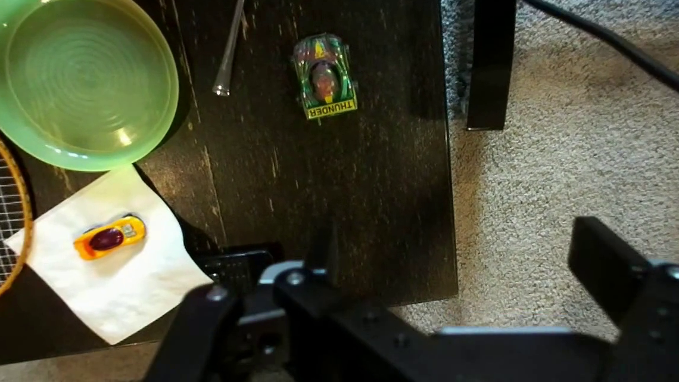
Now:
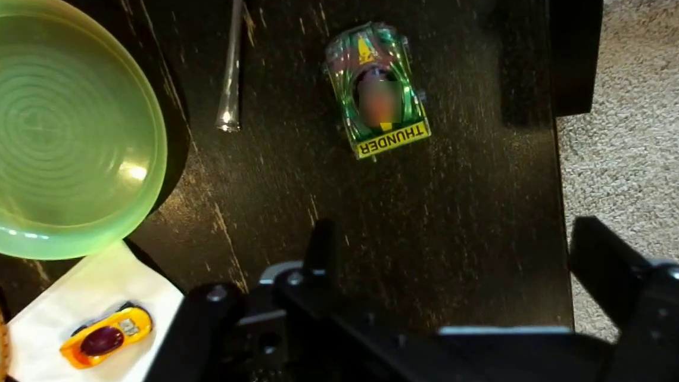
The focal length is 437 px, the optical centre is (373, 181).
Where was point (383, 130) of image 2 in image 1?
[326, 102]
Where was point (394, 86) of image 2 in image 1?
[336, 74]
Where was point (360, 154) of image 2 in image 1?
[309, 116]
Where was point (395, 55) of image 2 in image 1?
[339, 55]
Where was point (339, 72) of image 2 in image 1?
[301, 62]
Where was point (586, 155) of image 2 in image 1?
[505, 168]
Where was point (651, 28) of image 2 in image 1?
[559, 72]
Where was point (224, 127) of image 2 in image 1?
[218, 92]
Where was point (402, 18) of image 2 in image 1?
[347, 33]
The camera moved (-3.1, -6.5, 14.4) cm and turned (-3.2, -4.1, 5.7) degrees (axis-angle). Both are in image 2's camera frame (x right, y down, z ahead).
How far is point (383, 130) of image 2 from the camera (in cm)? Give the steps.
In image 1: (326, 102)
Lens distortion: small
Without the rotation = (326, 102) rotated by (3.2, 4.1, -5.7) degrees = (348, 81)
Shift in y = 81 − 130 = -49 px
Pixels from centre = 81 − 181 = -100 px
Depth = (focal length × move down − pixels from centre × move ahead) / shift = (437 × (-6.5) − (-100) × 14.4) / (-49) = (-2840.5 − (-1440)) / (-49) = -1400.5 / (-49) = 28.6 cm
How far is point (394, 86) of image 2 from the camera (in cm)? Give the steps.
In image 1: (336, 74)
Lens distortion: small
Without the rotation = (336, 74) rotated by (3.2, 4.1, -5.7) degrees = (355, 51)
Shift in x = 355 − 394 = -39 px
Pixels from centre = 355 − 373 = -18 px
Depth = (focal length × move right − pixels from centre × move ahead) / shift = (437 × (-3.1) − (-18) × 14.4) / (-39) = (-1354.7 − (-259.2)) / (-39) = -1095.5 / (-39) = 28.1 cm
